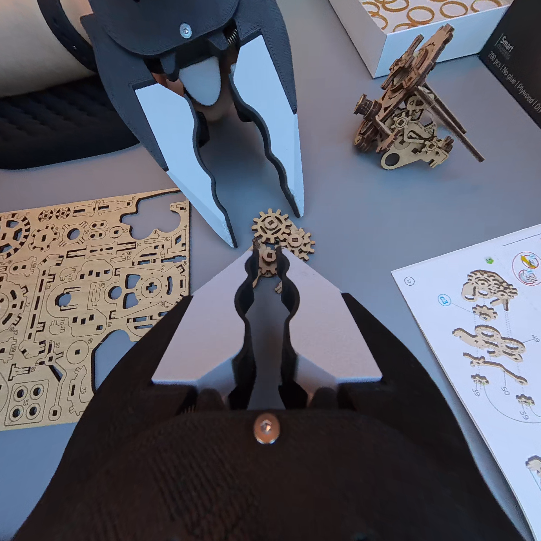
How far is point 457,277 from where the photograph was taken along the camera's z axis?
0.15m

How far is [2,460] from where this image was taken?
13.8cm

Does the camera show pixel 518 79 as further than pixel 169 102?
Yes

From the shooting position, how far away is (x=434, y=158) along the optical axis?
17.0 cm

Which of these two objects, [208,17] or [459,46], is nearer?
[208,17]

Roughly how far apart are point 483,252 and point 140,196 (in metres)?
0.27

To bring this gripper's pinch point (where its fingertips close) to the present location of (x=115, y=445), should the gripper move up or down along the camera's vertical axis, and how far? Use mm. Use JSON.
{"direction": "down", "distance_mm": 52}

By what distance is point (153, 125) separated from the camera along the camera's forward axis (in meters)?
0.13

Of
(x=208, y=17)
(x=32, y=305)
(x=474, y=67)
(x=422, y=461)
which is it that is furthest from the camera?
(x=474, y=67)

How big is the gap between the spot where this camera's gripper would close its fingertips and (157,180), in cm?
12.7

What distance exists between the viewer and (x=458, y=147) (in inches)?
7.39

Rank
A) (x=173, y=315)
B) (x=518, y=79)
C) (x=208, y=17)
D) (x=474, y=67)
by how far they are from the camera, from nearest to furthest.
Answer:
(x=173, y=315) → (x=208, y=17) → (x=518, y=79) → (x=474, y=67)

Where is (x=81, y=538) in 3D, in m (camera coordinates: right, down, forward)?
(-0.031, 0.044, 0.037)

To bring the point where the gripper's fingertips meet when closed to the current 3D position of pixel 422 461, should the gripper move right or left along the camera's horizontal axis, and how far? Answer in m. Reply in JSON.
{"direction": "right", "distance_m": 0.032}

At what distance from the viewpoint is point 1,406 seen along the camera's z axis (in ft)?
0.48

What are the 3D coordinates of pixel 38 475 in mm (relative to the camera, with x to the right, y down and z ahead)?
(-137, 121, 134)

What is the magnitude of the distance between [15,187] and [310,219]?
270 mm

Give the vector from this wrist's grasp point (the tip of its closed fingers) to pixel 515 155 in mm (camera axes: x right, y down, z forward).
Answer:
(197, -78, 28)

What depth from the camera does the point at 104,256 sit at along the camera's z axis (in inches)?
6.97

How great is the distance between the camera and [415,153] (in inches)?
6.73

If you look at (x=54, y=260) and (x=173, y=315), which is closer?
(x=173, y=315)

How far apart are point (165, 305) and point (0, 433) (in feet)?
0.41

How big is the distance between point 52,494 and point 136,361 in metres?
0.03

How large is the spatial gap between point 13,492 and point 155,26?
267 millimetres

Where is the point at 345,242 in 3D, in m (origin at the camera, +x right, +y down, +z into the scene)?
(0.055, -0.021, 0.169)

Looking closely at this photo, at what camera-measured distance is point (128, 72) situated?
118 mm
